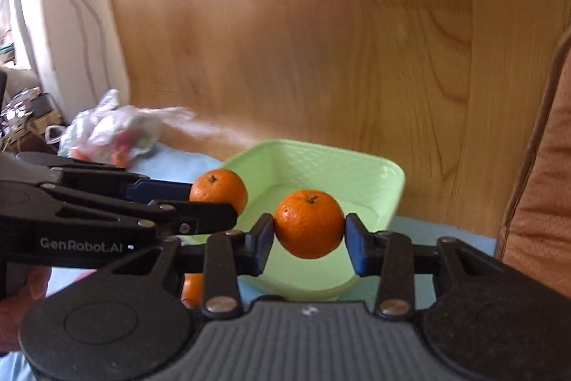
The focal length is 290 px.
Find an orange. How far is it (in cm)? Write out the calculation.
Pixel: (309, 220)
Endpoints: (309, 189), (309, 258)
Size in the image = 258 − 189 = 69 px
True size ≈ 3.1 cm
Depth = focal length × true size ÷ size in the image = 290 × 3.1 ÷ 69 = 13.0 cm
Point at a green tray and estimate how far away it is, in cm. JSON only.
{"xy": [366, 183], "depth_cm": 28.1}
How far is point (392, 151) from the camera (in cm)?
29.7
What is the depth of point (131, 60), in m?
0.516
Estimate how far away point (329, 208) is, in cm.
12.6
